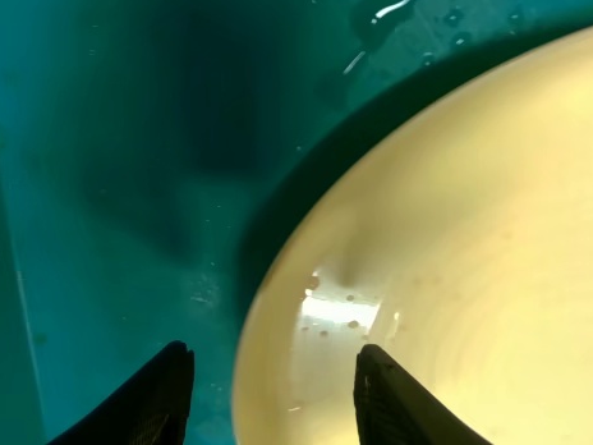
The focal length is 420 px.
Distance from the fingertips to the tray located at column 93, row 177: 6.4 cm.
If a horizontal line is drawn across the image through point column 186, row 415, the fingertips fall above it.
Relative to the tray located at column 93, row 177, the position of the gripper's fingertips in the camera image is lower.
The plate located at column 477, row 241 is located 6.1 cm from the end effector's fingertips.
